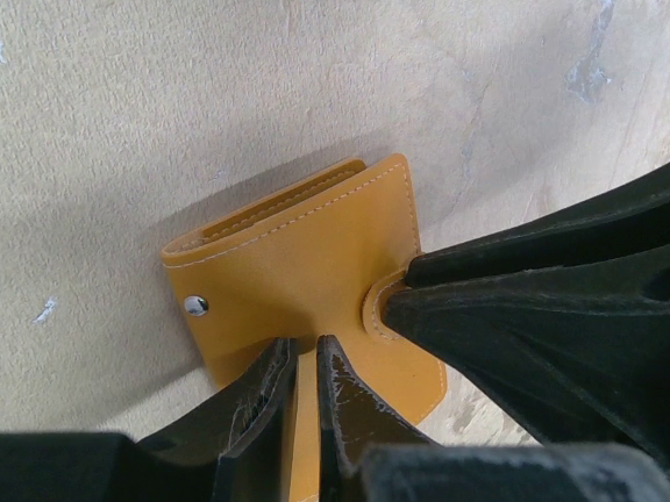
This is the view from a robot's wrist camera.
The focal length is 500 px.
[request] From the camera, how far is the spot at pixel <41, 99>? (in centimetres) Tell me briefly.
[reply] Around 11.0cm.
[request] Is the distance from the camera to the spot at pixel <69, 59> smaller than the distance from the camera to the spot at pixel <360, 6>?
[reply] yes
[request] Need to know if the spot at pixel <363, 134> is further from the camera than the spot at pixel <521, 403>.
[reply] yes
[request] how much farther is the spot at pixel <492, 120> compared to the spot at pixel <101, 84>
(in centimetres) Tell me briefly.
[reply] Estimated 8.2cm.
